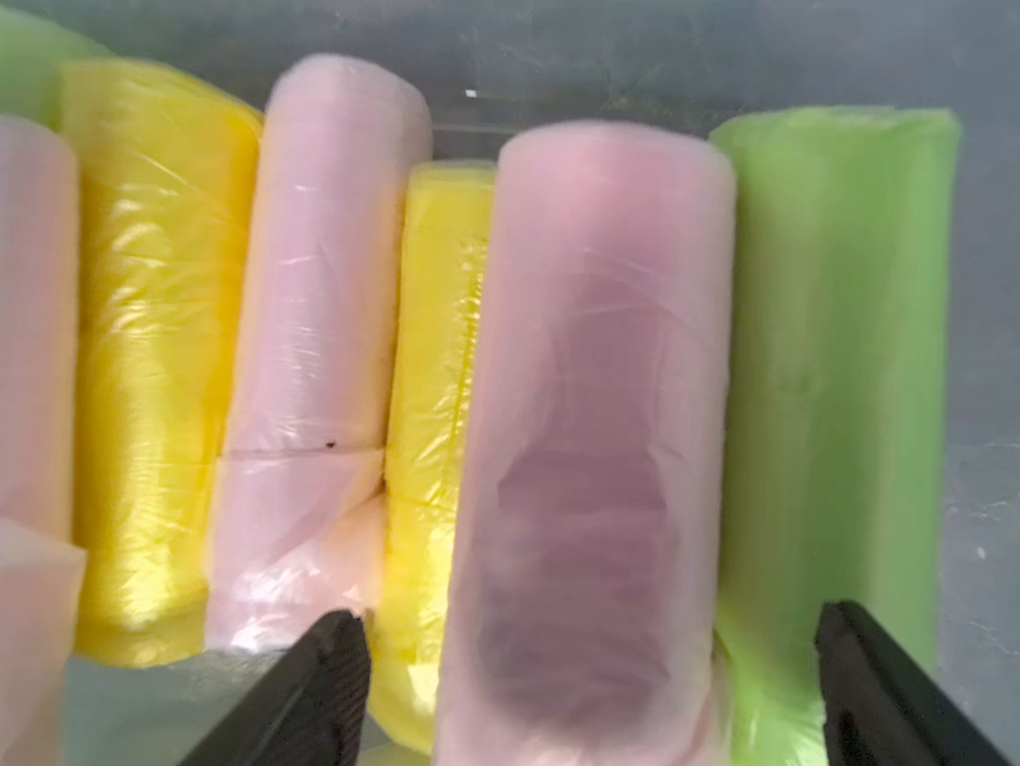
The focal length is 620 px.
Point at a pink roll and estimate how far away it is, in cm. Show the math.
Pixel: (578, 729)
Opposite edges: (462, 499), (718, 502)
Span in the image = sqrt((718 - 462)^2 + (502 - 499)^2) = 256 px
Real span: about 5.0 cm
Depth = focal length * real span / span in the image = 620 * 5.0 / 256 = 12.1 cm
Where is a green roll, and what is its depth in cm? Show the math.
Pixel: (848, 173)
Opposite edges: (724, 492), (940, 492)
Span in the image = 940 - 724 = 216 px
Real span: about 4.5 cm
Depth = focal length * real span / span in the image = 620 * 4.5 / 216 = 12.9 cm
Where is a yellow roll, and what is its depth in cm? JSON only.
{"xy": [161, 134], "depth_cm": 15.6}
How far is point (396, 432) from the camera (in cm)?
15.6
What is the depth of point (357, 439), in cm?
15.3
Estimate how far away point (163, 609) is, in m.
0.153
